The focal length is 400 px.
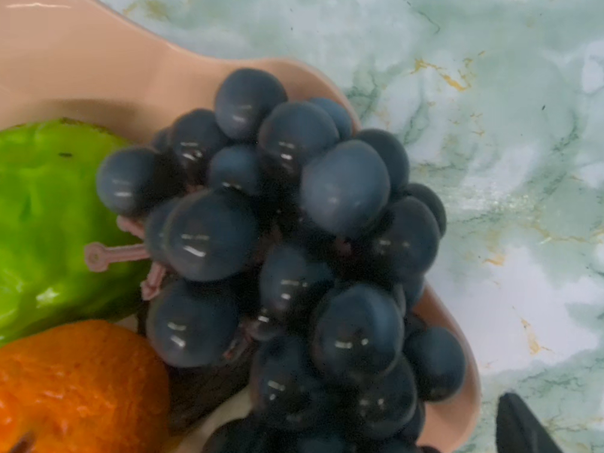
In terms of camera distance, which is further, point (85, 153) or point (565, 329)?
point (565, 329)

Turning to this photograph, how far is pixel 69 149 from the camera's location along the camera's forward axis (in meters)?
0.147

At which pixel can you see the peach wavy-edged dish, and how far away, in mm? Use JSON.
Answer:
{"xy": [42, 43], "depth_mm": 152}

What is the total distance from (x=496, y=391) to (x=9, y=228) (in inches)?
7.64

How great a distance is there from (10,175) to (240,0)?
11.1 cm

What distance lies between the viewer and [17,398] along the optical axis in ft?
0.383

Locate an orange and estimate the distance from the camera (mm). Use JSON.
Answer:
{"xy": [54, 417], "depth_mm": 115}

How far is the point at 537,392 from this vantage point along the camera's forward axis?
0.177m

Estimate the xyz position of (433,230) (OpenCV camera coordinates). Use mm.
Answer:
(32, 1, 91)

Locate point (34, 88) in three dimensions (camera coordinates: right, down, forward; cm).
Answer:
(-9.4, -4.8, 16.7)

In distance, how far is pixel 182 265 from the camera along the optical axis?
9.3cm

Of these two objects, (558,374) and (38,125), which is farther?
(558,374)

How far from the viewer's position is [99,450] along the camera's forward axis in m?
0.116

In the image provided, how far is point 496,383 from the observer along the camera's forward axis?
0.592ft

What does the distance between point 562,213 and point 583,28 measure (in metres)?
0.080

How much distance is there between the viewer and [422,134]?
17.5 centimetres

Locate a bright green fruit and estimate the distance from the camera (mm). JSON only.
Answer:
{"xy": [9, 231], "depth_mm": 137}

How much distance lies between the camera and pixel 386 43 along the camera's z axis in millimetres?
174

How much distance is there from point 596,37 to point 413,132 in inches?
3.64

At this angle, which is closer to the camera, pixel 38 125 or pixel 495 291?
pixel 38 125
